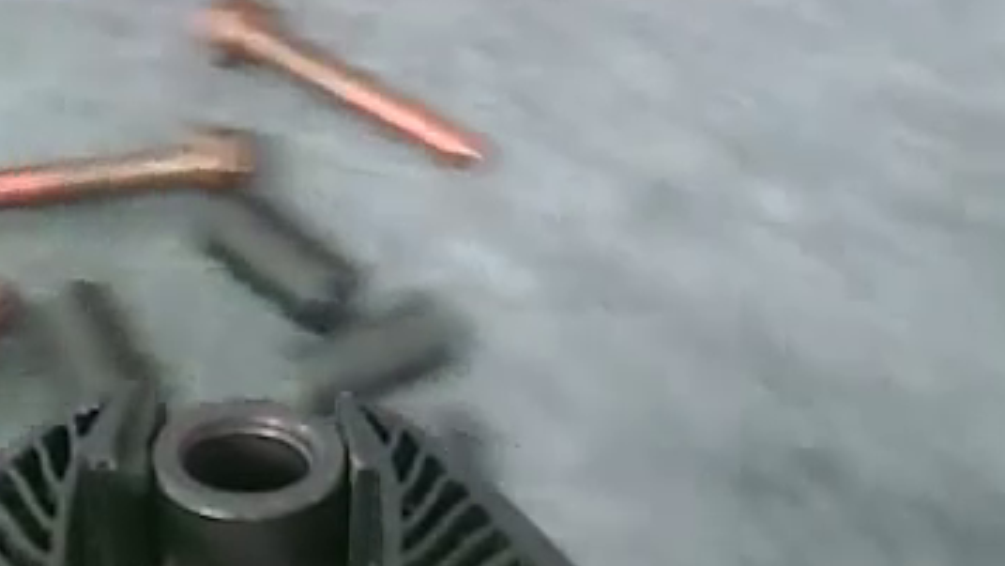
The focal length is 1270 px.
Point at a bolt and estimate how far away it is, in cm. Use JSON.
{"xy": [243, 26], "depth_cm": 31.3}
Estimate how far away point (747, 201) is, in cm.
28.9
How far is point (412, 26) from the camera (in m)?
0.32
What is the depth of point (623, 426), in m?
0.27
